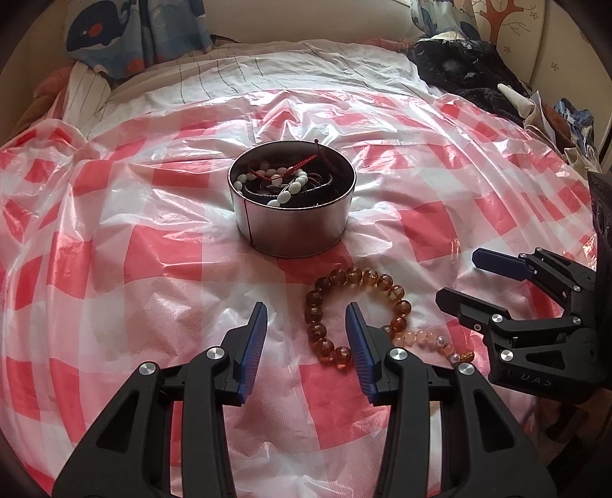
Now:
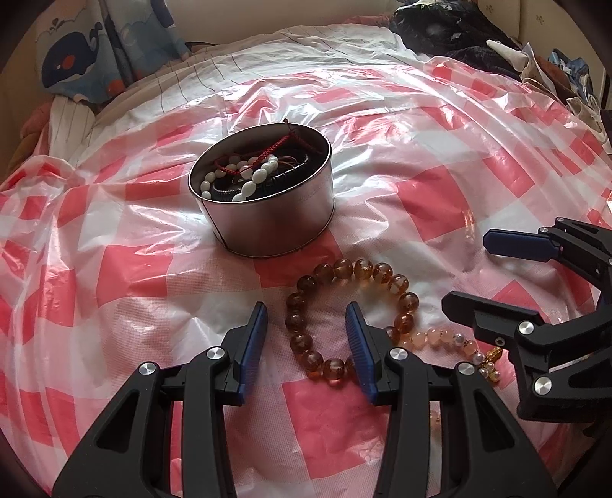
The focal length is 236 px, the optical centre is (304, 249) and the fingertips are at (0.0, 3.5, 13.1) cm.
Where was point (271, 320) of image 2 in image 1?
[292, 312]
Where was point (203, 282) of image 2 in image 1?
[235, 272]
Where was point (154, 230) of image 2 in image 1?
[182, 217]
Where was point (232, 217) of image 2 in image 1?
[266, 219]
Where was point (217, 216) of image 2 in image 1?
[253, 216]
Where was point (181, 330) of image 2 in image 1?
[211, 313]
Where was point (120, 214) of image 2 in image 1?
[147, 196]
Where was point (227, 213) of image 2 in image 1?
[263, 215]
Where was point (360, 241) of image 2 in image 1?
[369, 255]
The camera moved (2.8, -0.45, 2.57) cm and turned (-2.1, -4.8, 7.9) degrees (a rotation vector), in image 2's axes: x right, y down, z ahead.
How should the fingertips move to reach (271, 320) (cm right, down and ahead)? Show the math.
Match in image 1: (292, 312)
Lens distortion: small
Without the rotation = (292, 312) rotated by (2.1, 4.8, -7.9) degrees = (320, 303)
Shift in x = 320 - 271 = 49 px
Pixels from centre = 320 - 304 = 16 px
Depth = (focal length · move right - pixels from centre · move ahead) / shift = (236 · 2.8 - 16 · 2.57) / 49 = (660.8 - 41.12) / 49 = 619.68 / 49 = 12.6 cm
Right of the camera ≈ -1.8 cm
Down from the camera ≈ 4.0 cm
From the fingertips = (right, down, depth) - fingertips = (-1.8, 4.0, 12.6) - (0.0, 3.5, 13.1) = (-1.8, 0.5, -0.5) cm
Between the fingers? yes
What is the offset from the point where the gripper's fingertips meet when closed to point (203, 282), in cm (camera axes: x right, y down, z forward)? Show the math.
Match in image 1: (235, 272)
Lens distortion: too large to triangulate
Depth ≈ 12.8 cm
Right of the camera ≈ -5.9 cm
Down from the camera ≈ 1.9 cm
From the fingertips = (right, down, depth) - fingertips = (-5.9, 1.9, 12.8) - (0.0, 3.5, 13.1) = (-5.9, -1.6, -0.3) cm
Between the fingers? no
